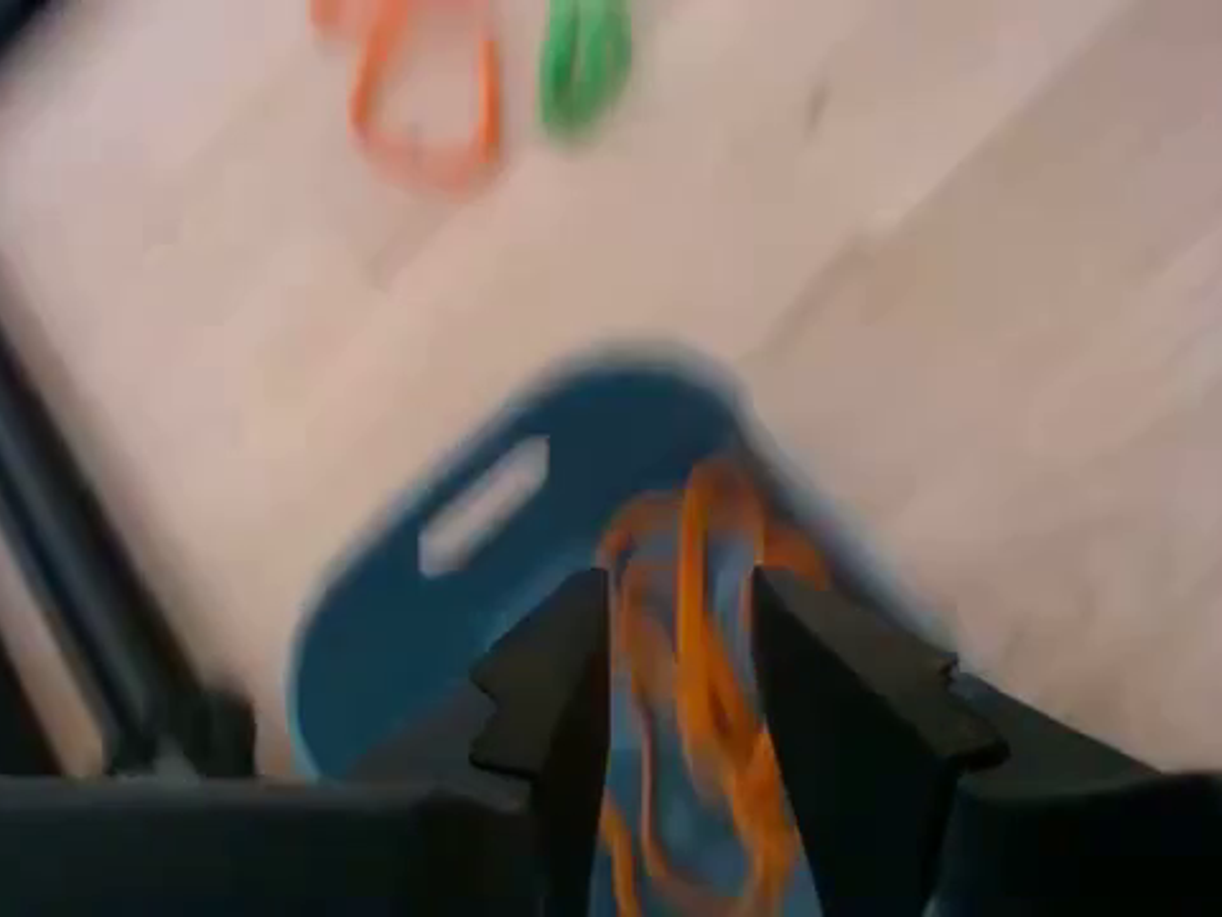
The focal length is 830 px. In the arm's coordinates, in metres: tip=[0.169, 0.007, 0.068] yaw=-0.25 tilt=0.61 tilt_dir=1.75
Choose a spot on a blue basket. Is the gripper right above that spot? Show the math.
Blue basket: at (632, 419)
Going straight down, the gripper lands at: (746, 619)
Gap right in the picture ≈ -0.016 m
Gap up in the picture ≈ 0.039 m
Picture right, in the arm's axes = (cos(yaw), sin(yaw)) = (cos(-0.25), sin(-0.25)) = (0.969, -0.247)
Picture up, in the arm's axes = (-sin(yaw), cos(yaw)) = (0.247, 0.969)
Move = gap right × picture right + gap up × picture up = -0.016 × (0.969, -0.247) + 0.039 × (0.247, 0.969) = (-0.006, 0.042) m
Target = tip + move = (0.169, 0.007) + (-0.006, 0.042) = (0.163, 0.049) m
Distance to move = √((-0.006)² + 0.042²) = 0.042 m
Lined up (within 0.02 m)? 0.042 ≥ 0.02, so no
